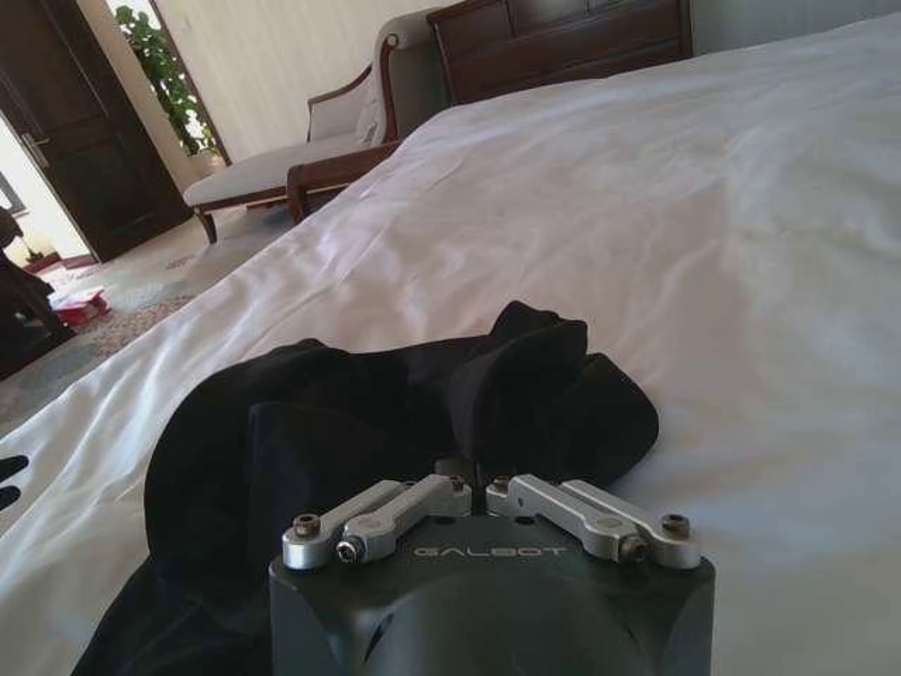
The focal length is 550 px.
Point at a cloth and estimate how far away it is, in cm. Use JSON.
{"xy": [292, 430], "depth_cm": 25.5}
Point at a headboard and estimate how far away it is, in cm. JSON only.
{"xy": [501, 45], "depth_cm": 256.4}
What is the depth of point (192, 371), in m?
0.513
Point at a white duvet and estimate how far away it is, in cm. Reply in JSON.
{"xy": [701, 207], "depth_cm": 48.4}
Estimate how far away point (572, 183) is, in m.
0.651
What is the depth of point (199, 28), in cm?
362.3
